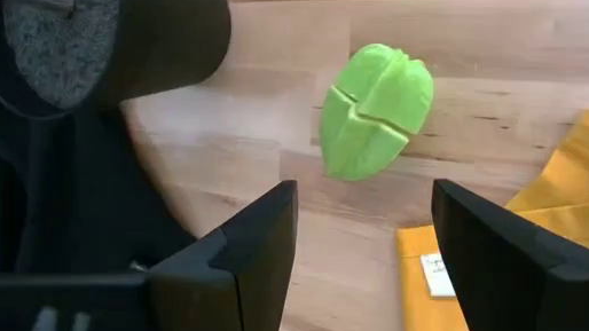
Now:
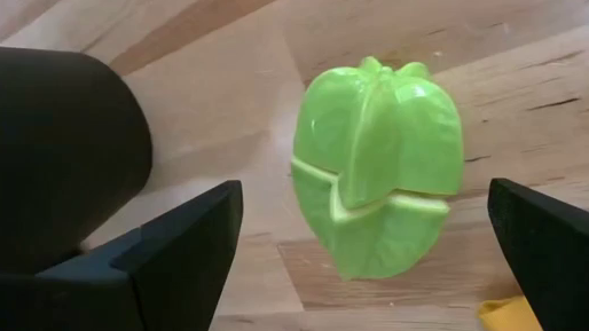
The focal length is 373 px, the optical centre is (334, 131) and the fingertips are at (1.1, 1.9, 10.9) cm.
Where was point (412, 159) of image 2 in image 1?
[400, 107]
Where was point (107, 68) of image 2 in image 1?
out of view
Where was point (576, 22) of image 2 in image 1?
[512, 77]
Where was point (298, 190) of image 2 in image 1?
[327, 105]
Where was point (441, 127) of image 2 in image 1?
[422, 93]
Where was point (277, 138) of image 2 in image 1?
[317, 81]
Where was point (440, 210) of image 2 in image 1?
[404, 140]
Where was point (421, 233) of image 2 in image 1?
[386, 152]
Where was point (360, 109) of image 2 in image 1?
[385, 67]
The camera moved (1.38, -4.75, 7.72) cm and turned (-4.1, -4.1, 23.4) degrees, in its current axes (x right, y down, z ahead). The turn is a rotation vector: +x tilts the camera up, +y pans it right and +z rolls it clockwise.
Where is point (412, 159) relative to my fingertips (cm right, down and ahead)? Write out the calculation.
In image 1: (400, 107)
Lens distortion: small
Corrected for the turn = (400, 107) rotated by (4.1, 4.1, -23.4) degrees = (407, 50)
Shift in y = 50 - 159 = -109 px
Pixels from centre = 50 - 131 = -81 px
Depth = (focal length * move down - pixels from centre * move ahead) / shift = (373 * (-4.75) - (-81) * 7.72) / (-109) = (-1771.75 - (-625.32)) / (-109) = -1146.43 / (-109) = 10.5 cm
Right of the camera = (x - centre x) * depth / focal length = (412 - 334) * 10.5 / 373 = 2.2 cm
Down from the camera = (y - centre y) * depth / focal length = (159 - 131) * 10.5 / 373 = 0.8 cm
From the fingertips = (right, down, depth) - fingertips = (2.2, 0.8, 10.5) - (1.1, 1.9, 10.9) = (1.1, -1.1, -0.4) cm
Between the fingers? maybe
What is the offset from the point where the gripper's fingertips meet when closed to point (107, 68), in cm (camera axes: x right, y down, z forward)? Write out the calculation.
In image 1: out of view, so can't triangulate
Estimated depth ≈ 17.4 cm
Right of the camera = (x - centre x) * depth / focal length = (107 - 334) * 17.4 / 373 = -10.6 cm
Down from the camera = (y - centre y) * depth / focal length = (68 - 131) * 17.4 / 373 = -2.9 cm
From the fingertips = (right, down, depth) - fingertips = (-10.6, -2.9, 17.4) - (1.1, 1.9, 10.9) = (-11.7, -4.8, 6.5) cm
Between the fingers? no
